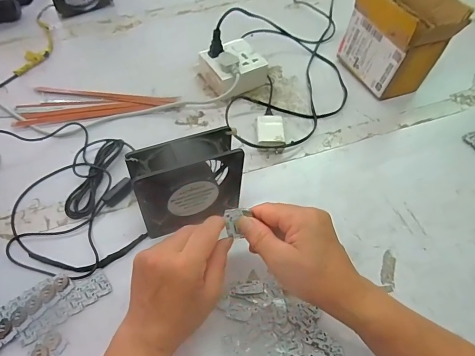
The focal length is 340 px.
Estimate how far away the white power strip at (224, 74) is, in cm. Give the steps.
Endpoints: (203, 80), (265, 58)
Real size ≈ 11.0 cm
Apparent size = √((265 − 203)² + (80 − 58)²) = 66 px
Distance from the camera = focal length × real size ÷ apparent size = 340 × 11.0 ÷ 66 = 56.7 cm
